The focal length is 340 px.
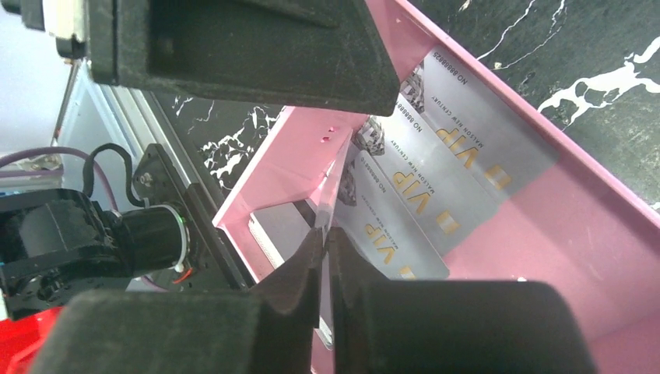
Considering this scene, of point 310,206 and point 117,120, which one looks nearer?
point 310,206

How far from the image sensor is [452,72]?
0.581ft

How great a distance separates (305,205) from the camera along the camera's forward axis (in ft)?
0.758

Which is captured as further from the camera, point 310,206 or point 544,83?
point 310,206

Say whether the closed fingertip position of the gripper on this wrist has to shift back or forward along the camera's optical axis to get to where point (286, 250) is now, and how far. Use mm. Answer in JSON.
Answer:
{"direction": "forward", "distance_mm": 47}

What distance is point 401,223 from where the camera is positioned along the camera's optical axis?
0.192 metres

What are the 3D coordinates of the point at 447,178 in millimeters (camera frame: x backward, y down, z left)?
(-178, -7, -62)

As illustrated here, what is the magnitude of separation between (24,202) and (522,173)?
32.1 cm

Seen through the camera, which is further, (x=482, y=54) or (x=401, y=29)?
(x=482, y=54)

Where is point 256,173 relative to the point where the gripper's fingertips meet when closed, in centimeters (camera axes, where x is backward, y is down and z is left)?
(-2.4, -2.6, 3.0)

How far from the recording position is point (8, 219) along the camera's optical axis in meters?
0.229

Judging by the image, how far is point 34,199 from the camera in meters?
0.243

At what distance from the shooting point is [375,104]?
0.365 feet

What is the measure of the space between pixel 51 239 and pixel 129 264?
0.060 meters

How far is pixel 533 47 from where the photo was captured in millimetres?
160

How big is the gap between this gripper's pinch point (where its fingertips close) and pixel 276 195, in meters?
0.063

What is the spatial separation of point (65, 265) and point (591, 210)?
0.313 m

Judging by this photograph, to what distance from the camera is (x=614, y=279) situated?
15.0 centimetres

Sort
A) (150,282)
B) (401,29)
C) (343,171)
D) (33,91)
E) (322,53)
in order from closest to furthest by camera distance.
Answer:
(322,53)
(401,29)
(343,171)
(150,282)
(33,91)

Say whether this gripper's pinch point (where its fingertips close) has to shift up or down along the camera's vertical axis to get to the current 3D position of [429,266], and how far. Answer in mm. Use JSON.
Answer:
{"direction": "down", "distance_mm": 24}

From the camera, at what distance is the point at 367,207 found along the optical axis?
20.2 centimetres

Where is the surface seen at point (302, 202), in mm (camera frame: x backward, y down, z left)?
(-231, 8, 19)

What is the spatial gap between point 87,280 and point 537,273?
0.291 metres

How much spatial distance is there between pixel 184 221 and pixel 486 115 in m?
0.281

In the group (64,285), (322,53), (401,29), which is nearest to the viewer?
(322,53)

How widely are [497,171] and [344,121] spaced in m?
0.083

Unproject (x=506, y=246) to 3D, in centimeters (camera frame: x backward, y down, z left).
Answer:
(-16.9, 2.8, -8.9)
